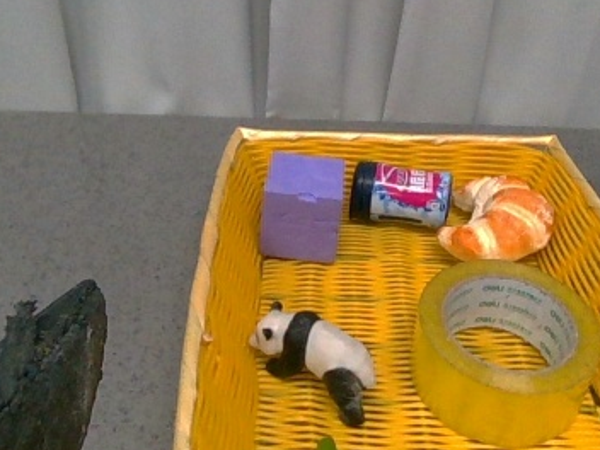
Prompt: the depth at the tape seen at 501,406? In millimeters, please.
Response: Maybe 377 mm.

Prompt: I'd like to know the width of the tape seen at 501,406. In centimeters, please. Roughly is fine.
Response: 10 cm or so.

